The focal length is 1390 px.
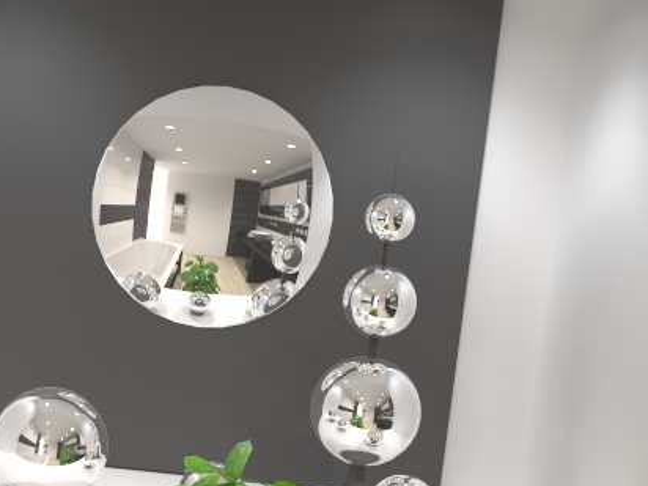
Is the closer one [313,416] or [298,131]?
[313,416]

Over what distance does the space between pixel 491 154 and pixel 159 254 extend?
0.91 metres

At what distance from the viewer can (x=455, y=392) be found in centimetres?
371

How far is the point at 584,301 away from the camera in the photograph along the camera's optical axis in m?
3.45

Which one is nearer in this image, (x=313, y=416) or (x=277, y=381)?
(x=313, y=416)

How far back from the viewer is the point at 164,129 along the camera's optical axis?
3.51 m

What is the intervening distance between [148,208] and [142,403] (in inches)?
19.9

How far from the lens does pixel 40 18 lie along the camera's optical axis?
3477 mm

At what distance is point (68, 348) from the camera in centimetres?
352

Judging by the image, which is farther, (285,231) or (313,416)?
(285,231)

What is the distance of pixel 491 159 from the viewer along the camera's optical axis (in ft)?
12.1

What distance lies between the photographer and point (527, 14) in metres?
3.69

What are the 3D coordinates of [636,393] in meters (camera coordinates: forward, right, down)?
(3.06, 0.67, 0.33)

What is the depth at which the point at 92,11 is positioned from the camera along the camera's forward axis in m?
3.50

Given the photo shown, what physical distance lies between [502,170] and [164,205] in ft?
2.92

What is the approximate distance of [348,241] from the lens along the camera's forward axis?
362cm

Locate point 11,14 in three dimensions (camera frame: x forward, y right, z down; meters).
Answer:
(3.47, -0.78, -0.57)

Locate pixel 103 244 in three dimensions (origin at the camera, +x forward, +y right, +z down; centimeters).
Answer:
(352, -56, 0)

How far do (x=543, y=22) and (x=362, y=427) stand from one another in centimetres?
121

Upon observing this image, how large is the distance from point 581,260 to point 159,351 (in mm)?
1078

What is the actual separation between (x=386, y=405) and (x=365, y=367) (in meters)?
0.11
